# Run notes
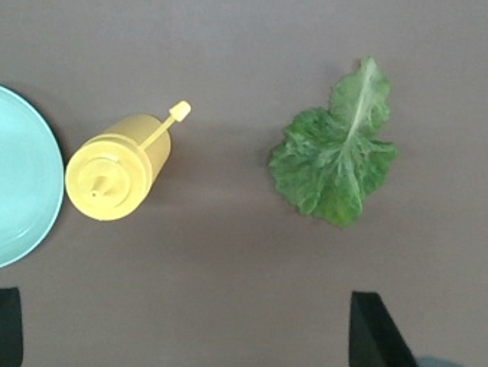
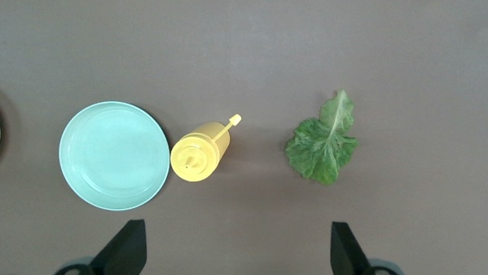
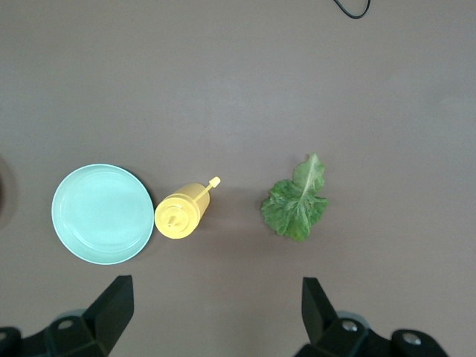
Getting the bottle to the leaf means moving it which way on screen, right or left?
Right
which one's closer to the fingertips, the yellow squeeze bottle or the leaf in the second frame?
The yellow squeeze bottle
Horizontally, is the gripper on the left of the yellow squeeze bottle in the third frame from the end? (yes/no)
No
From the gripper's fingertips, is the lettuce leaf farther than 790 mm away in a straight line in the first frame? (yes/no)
No
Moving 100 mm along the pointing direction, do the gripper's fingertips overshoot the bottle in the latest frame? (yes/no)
No
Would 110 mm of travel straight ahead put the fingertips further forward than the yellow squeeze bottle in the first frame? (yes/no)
No
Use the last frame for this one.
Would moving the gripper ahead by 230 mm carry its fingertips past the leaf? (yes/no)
No
